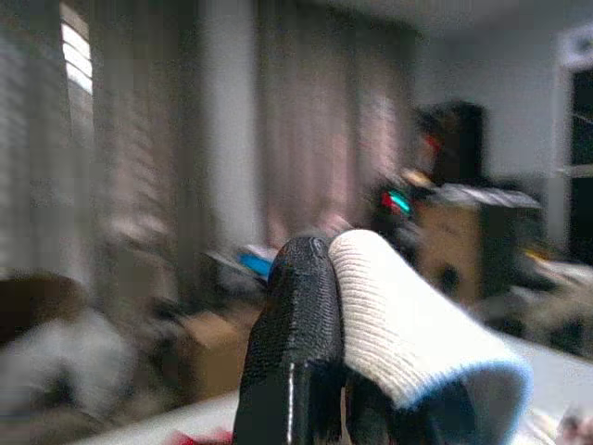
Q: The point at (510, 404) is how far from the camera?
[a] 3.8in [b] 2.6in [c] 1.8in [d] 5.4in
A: [b] 2.6in
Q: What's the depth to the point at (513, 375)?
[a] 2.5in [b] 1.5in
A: [a] 2.5in
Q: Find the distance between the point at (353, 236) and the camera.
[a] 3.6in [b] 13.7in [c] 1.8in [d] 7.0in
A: [a] 3.6in
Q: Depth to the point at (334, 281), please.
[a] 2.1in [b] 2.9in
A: [b] 2.9in
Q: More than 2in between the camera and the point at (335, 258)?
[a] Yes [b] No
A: [a] Yes
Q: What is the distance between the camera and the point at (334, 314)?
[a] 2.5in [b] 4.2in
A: [a] 2.5in
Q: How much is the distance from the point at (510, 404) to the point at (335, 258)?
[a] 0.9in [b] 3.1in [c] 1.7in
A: [c] 1.7in
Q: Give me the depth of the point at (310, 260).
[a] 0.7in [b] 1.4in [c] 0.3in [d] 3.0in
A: [d] 3.0in
